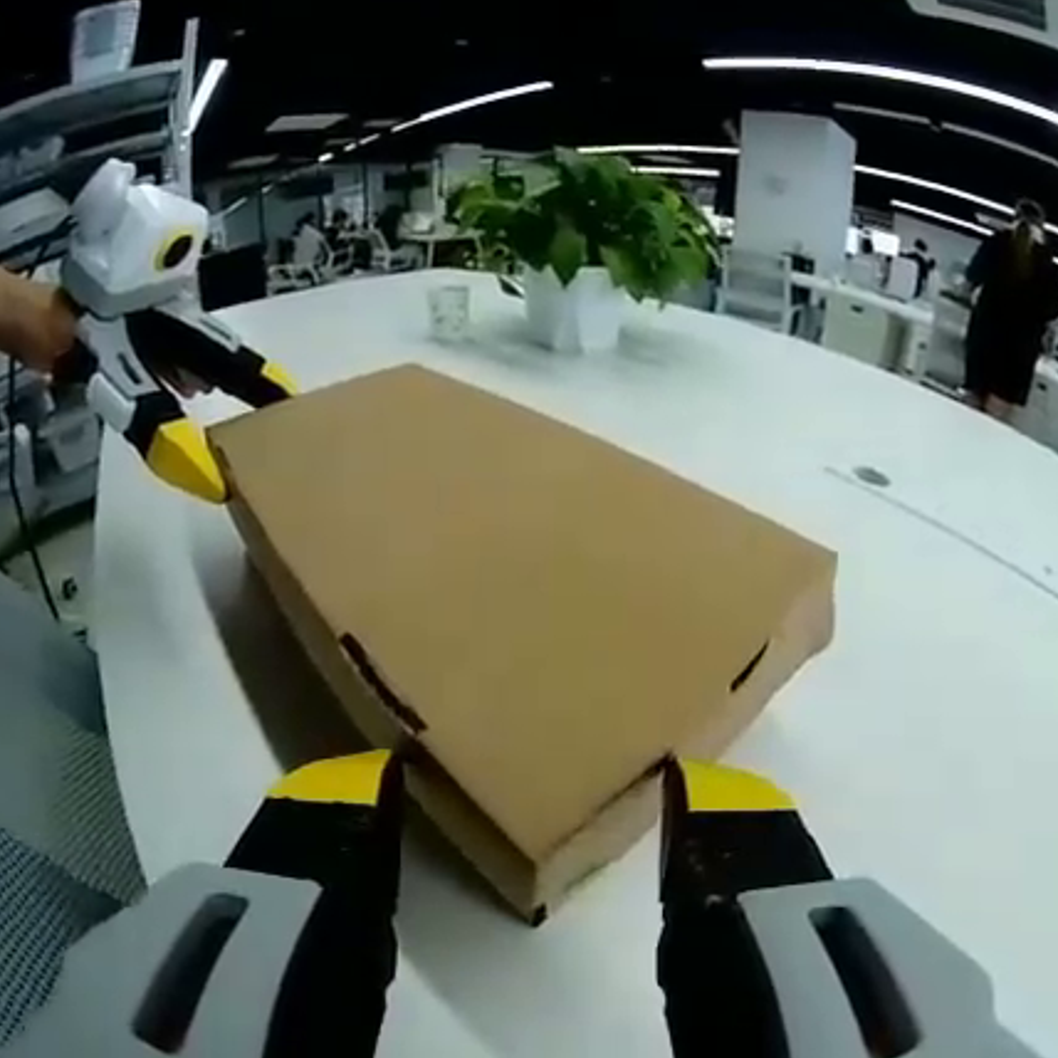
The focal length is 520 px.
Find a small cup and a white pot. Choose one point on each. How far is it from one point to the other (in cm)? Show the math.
Small cup: pixel (448, 312), depth ≈ 74.9 cm
White pot: pixel (582, 312), depth ≈ 67.9 cm
Difference in the image plane ≈ 19.6 cm
Depth difference = 74.9 - 67.9 = 7.0 cm
Total distance = sqrt(difference in the image plane^2 + depth difference^2) = sqrt(19.6^2 + 7.0^2) = 20.8 cm
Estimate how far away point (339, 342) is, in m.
0.799
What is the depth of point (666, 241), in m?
0.576
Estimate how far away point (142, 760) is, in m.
0.177
